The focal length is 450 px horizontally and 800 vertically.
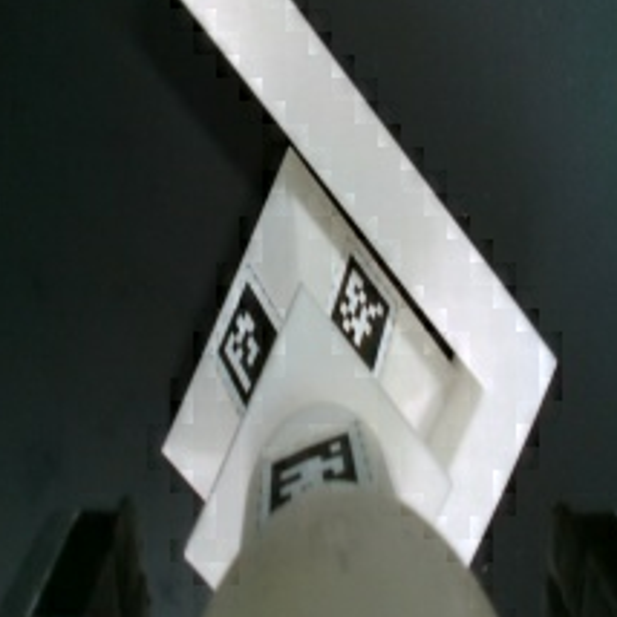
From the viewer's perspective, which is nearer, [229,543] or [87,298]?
[229,543]

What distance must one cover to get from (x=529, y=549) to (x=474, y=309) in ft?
0.285

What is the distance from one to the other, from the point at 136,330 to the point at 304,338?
0.092 m

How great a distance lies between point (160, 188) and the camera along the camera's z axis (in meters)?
0.182

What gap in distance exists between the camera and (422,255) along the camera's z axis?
0.520ft

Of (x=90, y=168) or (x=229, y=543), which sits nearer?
(x=229, y=543)

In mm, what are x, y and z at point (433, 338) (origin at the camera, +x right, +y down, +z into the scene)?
(50, 7, 181)

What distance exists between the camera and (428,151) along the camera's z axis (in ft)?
0.610

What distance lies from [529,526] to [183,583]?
0.509 feet

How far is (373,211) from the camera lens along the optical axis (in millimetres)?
156

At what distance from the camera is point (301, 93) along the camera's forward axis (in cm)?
15.0

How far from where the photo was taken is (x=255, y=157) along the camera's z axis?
0.183 m

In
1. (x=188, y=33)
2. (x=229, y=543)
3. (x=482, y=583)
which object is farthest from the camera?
(x=482, y=583)

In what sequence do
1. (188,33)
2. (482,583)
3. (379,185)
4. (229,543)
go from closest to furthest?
(229,543) → (379,185) → (188,33) → (482,583)

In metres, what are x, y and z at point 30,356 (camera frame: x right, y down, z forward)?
(-0.113, 0.011, 0.187)

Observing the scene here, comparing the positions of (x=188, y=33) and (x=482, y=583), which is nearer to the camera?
(x=188, y=33)

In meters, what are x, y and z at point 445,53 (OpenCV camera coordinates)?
(0.055, -0.058, 0.182)

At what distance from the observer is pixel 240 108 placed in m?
0.180

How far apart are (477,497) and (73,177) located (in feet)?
0.557

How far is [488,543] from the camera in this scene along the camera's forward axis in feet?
0.677

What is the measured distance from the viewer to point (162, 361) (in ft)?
0.623

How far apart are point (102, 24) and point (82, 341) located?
71 millimetres

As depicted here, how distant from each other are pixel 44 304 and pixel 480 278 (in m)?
0.168
